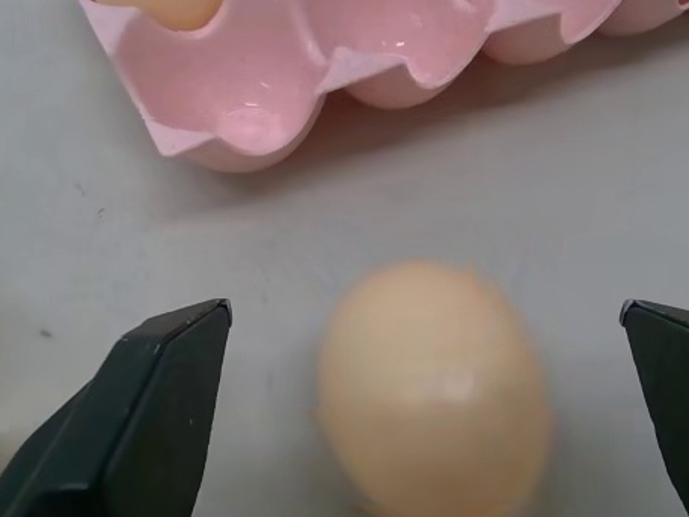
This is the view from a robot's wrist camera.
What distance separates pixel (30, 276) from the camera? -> approx. 13.7 cm
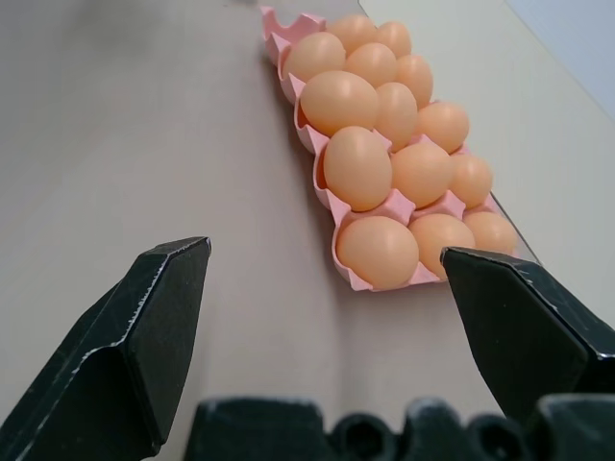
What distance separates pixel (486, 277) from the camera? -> approx. 8.1 cm
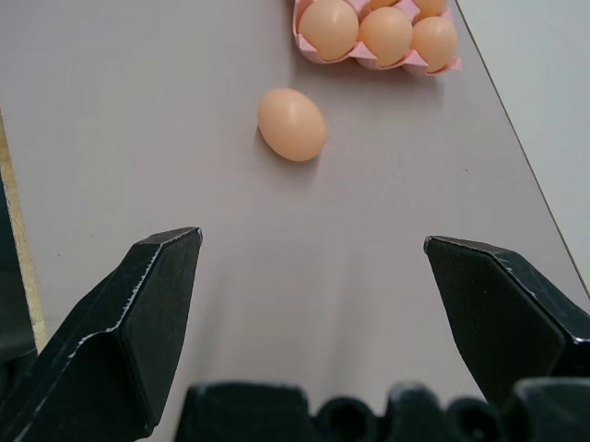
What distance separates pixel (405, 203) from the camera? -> approx. 24.9 cm
